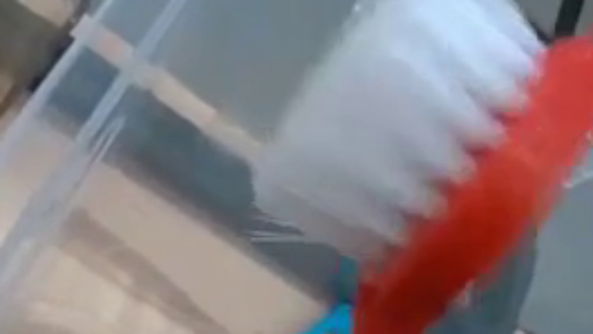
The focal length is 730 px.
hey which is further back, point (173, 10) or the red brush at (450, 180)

Point (173, 10)

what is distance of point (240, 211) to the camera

32.1cm

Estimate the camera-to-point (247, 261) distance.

31.6cm

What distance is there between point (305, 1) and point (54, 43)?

13.1cm

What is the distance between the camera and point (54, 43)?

30.2cm

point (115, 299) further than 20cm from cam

Yes

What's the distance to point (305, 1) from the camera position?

21.8cm

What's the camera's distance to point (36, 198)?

28.0cm

